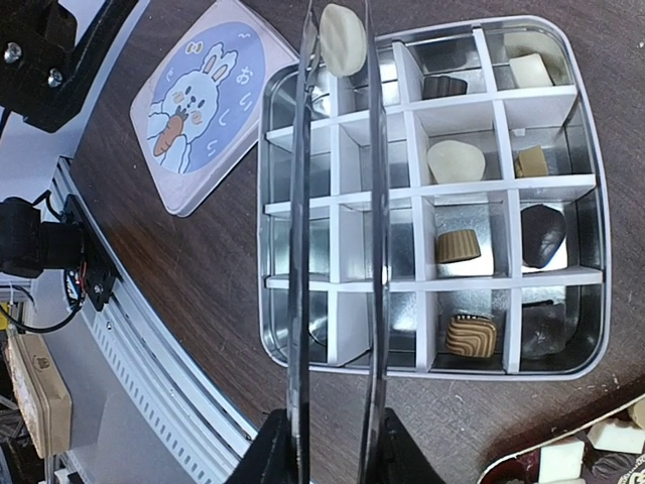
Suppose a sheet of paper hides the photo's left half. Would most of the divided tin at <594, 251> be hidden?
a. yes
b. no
b. no
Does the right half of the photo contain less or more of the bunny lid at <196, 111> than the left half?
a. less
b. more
a. less
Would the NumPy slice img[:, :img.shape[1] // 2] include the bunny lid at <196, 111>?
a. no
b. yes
b. yes
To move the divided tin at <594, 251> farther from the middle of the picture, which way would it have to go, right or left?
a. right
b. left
a. right
